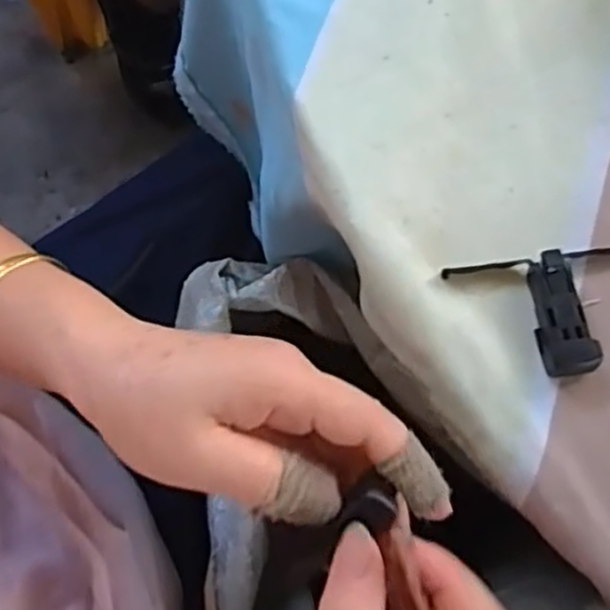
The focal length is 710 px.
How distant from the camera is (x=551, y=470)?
28.7 cm

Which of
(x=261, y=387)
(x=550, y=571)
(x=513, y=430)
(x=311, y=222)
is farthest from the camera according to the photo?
(x=550, y=571)

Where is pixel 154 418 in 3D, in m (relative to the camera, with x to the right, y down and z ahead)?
(-0.050, 0.035, 0.248)

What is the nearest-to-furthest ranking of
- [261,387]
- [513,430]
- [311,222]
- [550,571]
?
[261,387] < [513,430] < [311,222] < [550,571]

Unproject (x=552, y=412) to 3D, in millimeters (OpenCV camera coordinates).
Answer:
(96, 39, 289)

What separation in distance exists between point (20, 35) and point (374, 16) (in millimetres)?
1059

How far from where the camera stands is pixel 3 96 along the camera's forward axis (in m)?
1.150

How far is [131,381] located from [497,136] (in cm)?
18.5

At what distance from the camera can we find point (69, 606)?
0.322 m

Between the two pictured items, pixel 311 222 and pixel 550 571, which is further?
pixel 550 571

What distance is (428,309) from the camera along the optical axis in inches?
11.58

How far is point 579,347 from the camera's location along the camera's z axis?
28.2 centimetres

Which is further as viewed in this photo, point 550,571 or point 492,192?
point 550,571

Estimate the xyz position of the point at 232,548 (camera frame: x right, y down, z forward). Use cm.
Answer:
(-4.3, 13.9, 45.6)

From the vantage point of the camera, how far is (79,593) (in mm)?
328

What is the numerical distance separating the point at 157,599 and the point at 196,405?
235 mm

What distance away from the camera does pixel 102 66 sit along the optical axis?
117.5cm

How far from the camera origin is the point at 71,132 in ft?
3.744

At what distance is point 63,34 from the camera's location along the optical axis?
1124 millimetres

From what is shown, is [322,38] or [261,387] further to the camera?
[322,38]

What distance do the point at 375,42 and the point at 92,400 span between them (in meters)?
0.193

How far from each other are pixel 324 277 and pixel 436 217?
0.670 feet

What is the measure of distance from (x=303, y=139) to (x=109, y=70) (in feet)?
3.191
